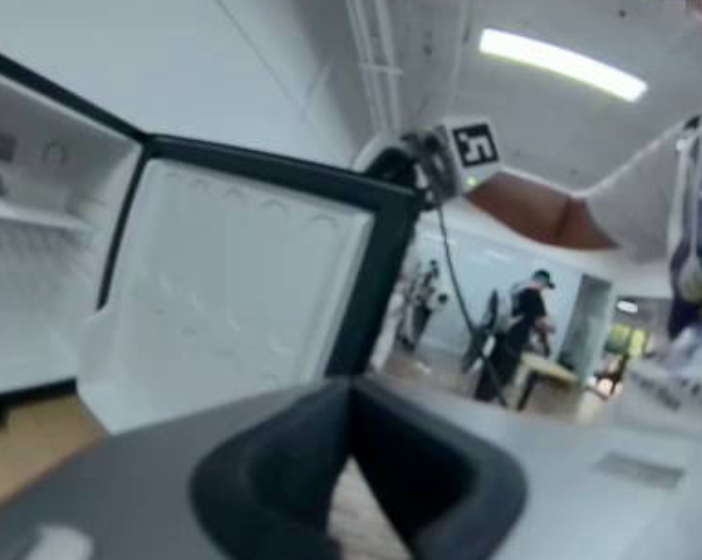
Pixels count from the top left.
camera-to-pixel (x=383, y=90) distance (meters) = 2.2
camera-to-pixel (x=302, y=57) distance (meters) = 1.6
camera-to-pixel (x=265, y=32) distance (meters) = 1.2
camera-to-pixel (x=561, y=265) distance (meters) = 3.9
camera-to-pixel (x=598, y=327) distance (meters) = 3.6
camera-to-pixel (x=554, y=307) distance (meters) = 3.9
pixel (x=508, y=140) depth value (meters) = 3.3
